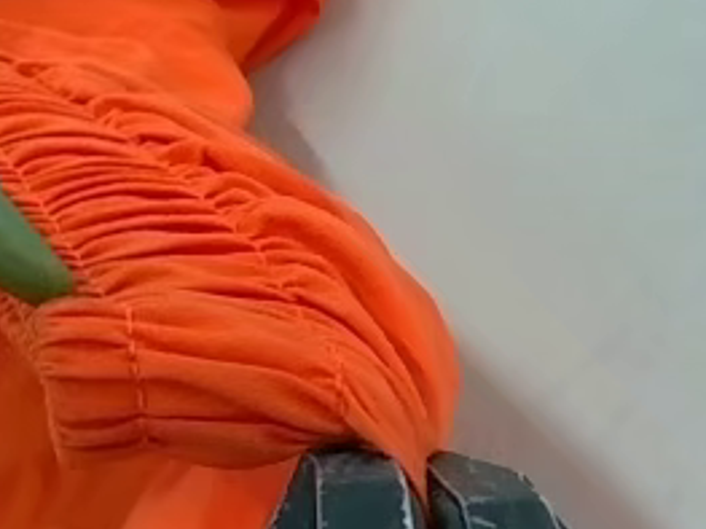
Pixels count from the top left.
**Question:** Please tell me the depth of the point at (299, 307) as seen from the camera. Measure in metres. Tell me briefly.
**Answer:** 0.100 m, roughly.

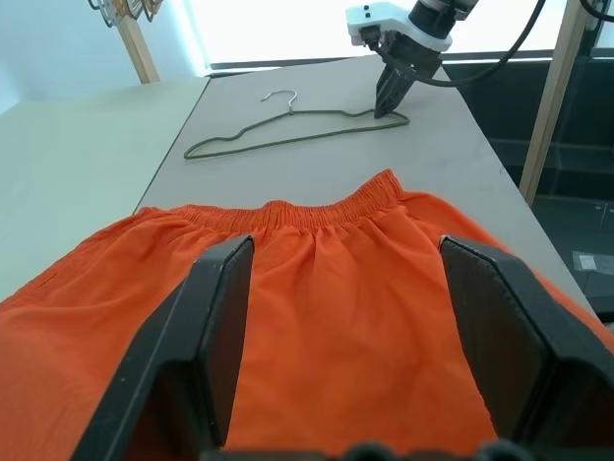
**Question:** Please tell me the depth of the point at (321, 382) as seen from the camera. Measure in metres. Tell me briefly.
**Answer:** 0.224 m, roughly.

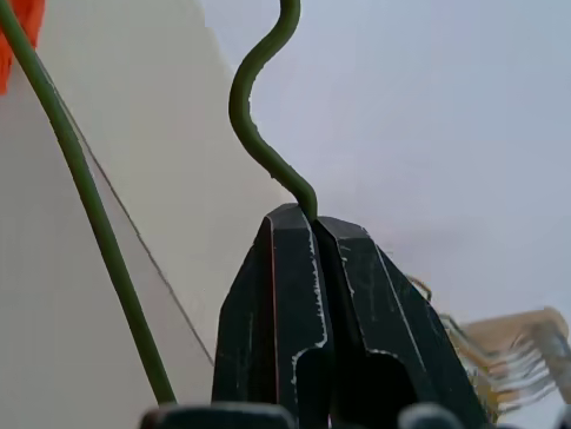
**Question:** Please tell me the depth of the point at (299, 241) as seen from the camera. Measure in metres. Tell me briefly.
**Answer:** 0.075 m, roughly.

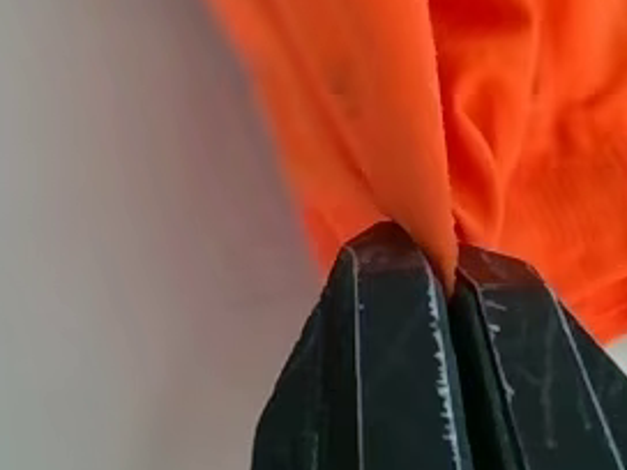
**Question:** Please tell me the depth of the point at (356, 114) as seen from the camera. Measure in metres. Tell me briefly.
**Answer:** 0.089 m, roughly.

